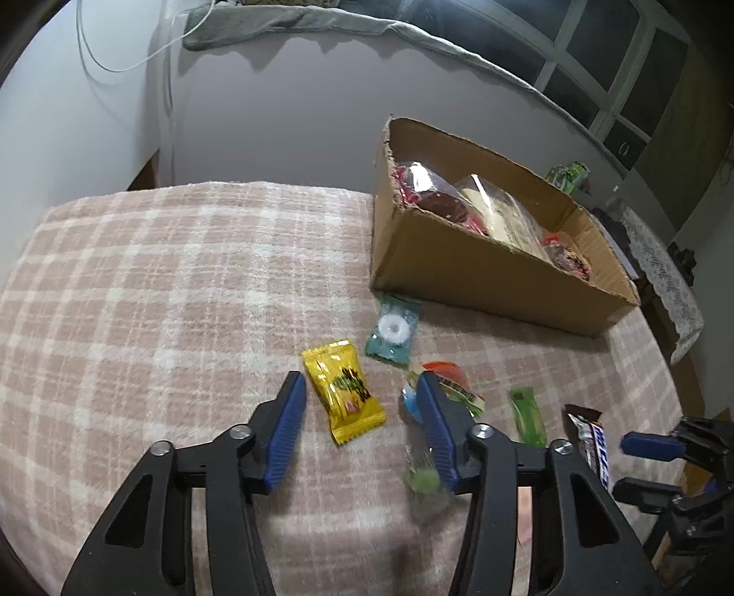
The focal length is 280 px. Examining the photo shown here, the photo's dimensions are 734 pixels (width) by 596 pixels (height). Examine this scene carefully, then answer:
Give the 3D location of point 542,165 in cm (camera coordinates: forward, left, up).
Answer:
(68.0, -57.7, 44.5)

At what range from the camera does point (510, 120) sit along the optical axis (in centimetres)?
55.2

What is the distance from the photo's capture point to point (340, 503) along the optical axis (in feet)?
0.332

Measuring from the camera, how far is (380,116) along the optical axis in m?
0.530

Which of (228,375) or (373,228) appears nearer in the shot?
(228,375)

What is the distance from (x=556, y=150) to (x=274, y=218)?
0.913 m

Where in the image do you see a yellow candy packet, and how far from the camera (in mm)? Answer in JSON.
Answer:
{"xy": [343, 397], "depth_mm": 123}

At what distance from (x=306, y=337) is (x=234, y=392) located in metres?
0.047

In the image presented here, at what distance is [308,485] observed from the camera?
0.340 ft

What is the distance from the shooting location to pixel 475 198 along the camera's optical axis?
0.205 m

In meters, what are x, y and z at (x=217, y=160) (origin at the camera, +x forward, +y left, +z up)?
(0.531, 0.332, 0.335)

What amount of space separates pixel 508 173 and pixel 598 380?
23.2 centimetres

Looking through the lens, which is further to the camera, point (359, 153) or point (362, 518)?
point (359, 153)

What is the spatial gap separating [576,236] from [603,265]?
60mm

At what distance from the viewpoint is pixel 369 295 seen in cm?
17.4

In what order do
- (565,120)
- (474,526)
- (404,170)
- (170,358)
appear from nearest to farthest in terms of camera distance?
(474,526), (170,358), (404,170), (565,120)

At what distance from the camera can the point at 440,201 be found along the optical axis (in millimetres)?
148

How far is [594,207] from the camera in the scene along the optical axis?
2.356ft
